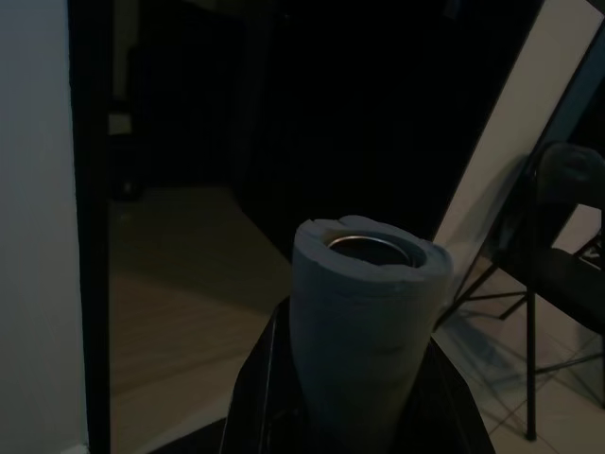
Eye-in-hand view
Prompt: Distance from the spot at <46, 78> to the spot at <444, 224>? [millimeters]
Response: about 862 mm

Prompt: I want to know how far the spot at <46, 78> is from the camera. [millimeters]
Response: about 347 mm

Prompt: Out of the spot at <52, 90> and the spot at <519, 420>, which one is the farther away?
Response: the spot at <519, 420>

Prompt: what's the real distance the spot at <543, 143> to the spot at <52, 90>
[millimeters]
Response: about 1134 mm

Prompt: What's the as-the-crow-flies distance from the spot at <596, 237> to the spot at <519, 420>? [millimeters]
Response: about 594 mm

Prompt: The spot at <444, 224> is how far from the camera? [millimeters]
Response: about 955 mm

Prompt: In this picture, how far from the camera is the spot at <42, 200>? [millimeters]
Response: about 399 mm

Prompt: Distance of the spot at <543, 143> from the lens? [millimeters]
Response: about 1038 mm

